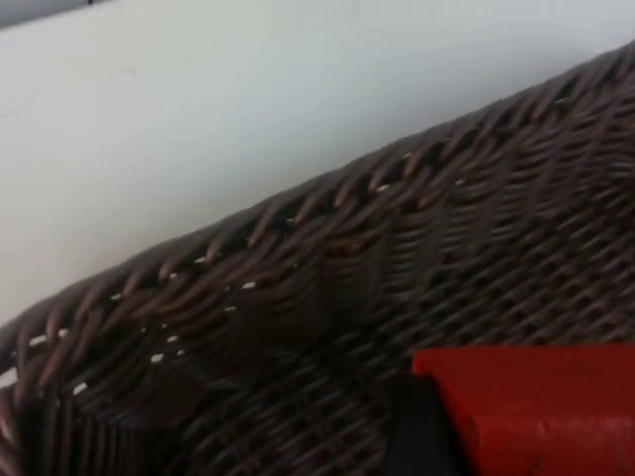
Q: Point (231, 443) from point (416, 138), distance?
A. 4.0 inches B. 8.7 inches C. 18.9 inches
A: A
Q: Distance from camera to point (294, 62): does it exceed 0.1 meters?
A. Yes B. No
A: A
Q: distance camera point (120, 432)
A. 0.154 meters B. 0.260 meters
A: A
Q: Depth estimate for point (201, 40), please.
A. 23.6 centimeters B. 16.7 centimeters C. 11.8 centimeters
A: A
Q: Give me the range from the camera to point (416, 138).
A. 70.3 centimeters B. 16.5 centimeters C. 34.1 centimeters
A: B
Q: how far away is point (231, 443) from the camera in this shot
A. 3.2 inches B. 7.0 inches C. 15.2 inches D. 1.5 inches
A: B
